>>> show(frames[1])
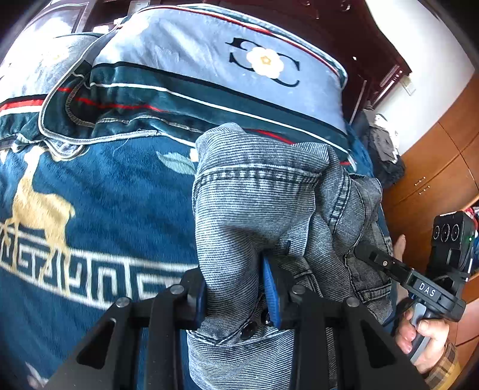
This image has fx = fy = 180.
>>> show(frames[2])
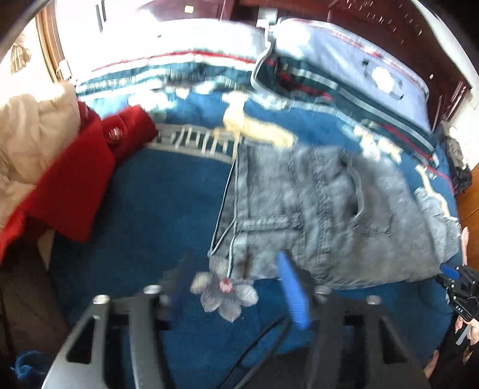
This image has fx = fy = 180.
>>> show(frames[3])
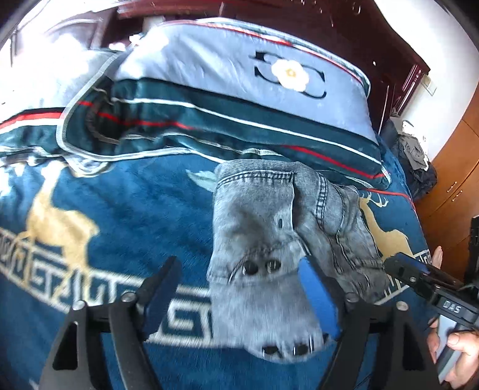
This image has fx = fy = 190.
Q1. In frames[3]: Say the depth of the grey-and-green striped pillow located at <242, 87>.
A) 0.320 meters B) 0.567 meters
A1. A

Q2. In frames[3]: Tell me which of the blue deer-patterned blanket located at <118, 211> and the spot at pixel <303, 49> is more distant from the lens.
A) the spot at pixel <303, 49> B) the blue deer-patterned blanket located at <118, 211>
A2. A

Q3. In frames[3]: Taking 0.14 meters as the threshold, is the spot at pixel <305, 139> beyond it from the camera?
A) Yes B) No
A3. A

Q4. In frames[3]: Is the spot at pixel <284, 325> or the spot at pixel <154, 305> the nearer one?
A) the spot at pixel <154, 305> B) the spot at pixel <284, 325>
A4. A

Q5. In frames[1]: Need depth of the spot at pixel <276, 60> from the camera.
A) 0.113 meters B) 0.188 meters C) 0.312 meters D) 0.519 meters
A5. C

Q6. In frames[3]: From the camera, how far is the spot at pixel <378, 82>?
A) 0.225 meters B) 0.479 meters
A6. B

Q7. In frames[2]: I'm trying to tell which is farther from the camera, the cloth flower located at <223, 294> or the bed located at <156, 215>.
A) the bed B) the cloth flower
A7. A

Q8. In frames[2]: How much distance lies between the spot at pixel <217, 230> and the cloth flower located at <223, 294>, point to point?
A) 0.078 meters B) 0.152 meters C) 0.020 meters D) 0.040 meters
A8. A

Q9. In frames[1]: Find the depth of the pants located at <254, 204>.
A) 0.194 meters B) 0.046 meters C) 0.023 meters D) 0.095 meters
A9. D

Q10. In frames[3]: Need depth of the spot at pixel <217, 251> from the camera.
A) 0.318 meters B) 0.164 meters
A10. B

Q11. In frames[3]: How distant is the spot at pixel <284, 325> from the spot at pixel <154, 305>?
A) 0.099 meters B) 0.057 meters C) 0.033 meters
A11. A

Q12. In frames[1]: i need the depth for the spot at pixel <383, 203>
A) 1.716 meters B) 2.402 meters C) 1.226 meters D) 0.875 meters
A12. C

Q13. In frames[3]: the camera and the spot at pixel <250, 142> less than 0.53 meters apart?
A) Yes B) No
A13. A

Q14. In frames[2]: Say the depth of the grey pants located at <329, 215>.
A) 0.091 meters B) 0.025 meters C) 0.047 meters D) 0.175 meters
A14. D

